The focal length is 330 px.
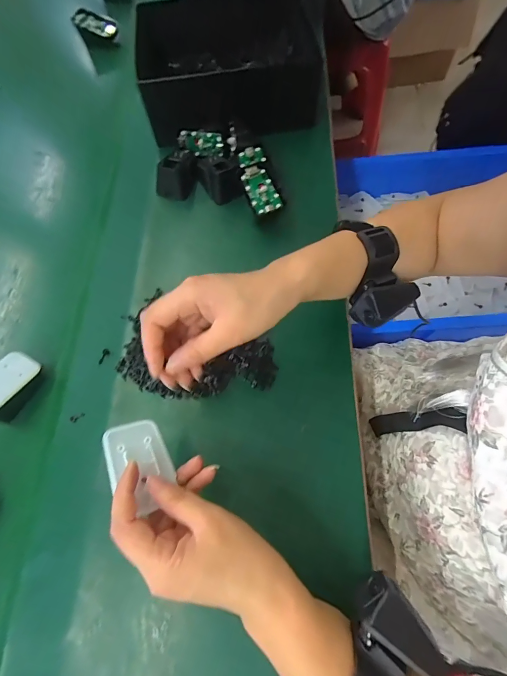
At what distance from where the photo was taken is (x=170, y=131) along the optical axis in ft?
1.431

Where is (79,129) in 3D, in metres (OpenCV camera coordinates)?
(-0.743, -0.893, 1.428)

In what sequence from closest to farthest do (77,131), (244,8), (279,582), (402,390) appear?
(279,582) → (402,390) → (244,8) → (77,131)

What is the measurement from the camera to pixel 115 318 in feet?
1.245

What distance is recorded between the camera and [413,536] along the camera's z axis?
1.122 feet

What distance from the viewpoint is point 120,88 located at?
641mm

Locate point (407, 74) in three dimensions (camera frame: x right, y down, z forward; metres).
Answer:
(0.624, -1.069, 1.355)

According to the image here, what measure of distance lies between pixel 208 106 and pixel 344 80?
3.420ft

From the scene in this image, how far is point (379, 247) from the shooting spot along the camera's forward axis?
289 mm

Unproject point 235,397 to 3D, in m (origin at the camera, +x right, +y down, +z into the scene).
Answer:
(-0.018, 0.060, 0.337)

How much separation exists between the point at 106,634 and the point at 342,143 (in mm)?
1391

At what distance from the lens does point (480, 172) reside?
0.675 meters

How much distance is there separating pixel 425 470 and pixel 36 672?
1.225 feet

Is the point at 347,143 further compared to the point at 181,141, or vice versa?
the point at 347,143

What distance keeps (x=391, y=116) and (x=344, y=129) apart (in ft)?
1.044

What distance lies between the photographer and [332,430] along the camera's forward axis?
1.055ft

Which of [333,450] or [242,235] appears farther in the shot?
[242,235]

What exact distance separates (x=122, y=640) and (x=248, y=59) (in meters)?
0.722

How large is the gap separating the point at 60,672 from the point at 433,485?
0.353 metres

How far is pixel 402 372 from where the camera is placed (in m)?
0.430

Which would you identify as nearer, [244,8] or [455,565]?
[455,565]

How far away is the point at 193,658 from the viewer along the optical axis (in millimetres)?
260

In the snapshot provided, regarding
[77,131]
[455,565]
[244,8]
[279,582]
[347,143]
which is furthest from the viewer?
[77,131]
